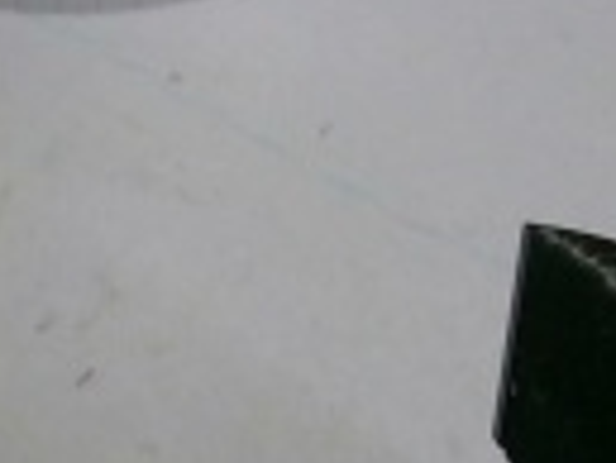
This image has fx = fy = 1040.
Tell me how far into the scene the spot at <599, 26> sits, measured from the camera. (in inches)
11.3
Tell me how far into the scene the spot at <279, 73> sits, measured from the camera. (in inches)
10.1
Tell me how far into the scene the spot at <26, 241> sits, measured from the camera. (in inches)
8.2
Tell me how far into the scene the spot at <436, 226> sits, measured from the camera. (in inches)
9.0
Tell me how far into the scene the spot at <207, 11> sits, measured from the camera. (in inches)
10.6
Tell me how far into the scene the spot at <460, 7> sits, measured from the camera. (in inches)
11.2
